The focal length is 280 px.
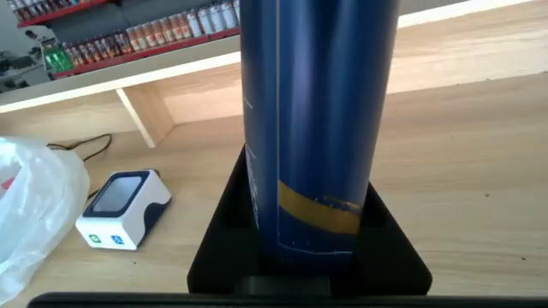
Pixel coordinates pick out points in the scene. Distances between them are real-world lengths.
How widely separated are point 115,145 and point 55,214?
323 millimetres

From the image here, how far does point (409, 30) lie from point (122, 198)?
53.4cm

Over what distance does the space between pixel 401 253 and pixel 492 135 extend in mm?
449

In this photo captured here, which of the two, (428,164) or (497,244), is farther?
(428,164)

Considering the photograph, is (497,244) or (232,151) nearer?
(497,244)

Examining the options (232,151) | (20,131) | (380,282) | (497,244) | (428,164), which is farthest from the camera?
(20,131)

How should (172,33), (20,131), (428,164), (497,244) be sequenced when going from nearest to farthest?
(497,244), (428,164), (20,131), (172,33)

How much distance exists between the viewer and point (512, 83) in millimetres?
494

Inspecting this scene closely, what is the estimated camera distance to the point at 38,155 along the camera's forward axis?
462 millimetres

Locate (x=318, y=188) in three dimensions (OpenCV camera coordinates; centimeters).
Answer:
(1.0, 0.8, 6.1)

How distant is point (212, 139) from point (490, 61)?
542mm

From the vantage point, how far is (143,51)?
86.18 inches

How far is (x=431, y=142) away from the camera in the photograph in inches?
17.08

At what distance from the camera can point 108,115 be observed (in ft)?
2.485

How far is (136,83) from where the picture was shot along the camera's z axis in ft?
1.884

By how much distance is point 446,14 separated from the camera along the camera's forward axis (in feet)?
1.285

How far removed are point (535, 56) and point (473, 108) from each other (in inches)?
5.38

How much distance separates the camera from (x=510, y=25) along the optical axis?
44.3 centimetres

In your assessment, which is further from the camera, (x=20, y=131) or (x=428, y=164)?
(x=20, y=131)

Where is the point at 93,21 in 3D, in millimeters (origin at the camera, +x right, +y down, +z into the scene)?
(-1497, -1098, 2320)

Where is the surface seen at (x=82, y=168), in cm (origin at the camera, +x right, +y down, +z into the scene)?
(-36.9, 2.9, 53.9)

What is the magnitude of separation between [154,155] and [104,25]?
2301mm

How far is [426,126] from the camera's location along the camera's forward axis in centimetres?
46.4
